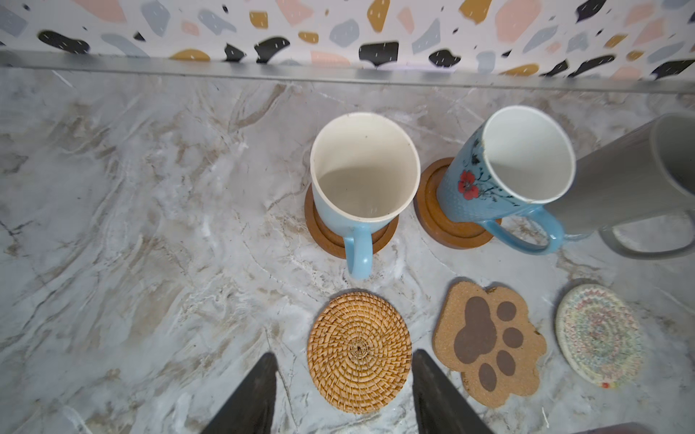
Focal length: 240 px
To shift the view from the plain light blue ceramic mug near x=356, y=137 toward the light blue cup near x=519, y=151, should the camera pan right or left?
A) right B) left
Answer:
A
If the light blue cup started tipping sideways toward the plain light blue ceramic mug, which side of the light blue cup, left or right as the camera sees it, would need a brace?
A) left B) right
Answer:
A
